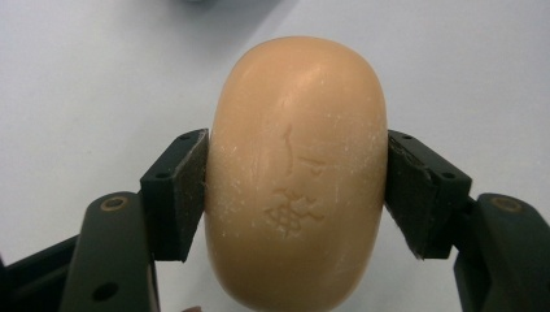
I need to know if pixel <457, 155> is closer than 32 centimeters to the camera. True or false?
true

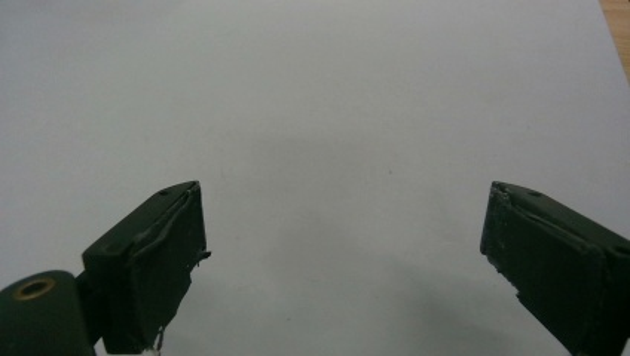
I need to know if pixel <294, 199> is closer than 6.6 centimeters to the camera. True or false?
false

